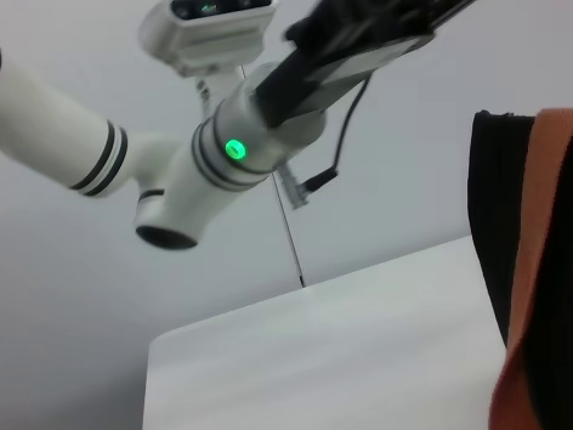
How far does the point at (x=379, y=366) lie from the point of view of this shot?
598 mm.
what depth is the point at (x=427, y=92) at
Looks like 879 mm.
closer one? the point at (x=527, y=165) / the point at (x=356, y=317)
The point at (x=527, y=165) sits closer.
How far into the scene is the point at (x=176, y=114), counting from the camera?
The camera is 834 mm from the point at (x=176, y=114).
